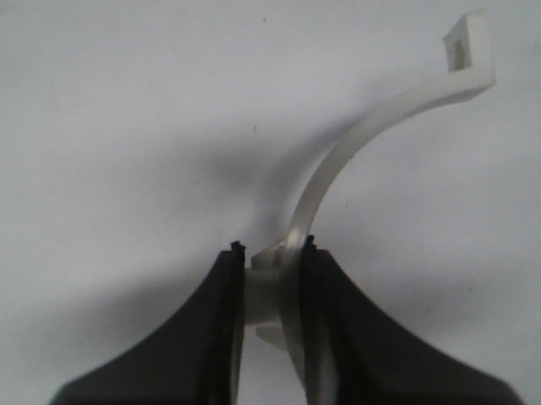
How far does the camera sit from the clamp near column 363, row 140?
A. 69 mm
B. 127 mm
B.
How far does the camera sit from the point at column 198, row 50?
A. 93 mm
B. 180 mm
B.
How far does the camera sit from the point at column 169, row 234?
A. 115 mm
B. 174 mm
B.
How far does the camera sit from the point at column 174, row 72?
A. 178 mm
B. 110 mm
A.
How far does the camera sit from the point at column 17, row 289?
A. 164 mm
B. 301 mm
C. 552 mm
A.
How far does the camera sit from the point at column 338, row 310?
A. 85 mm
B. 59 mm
A.
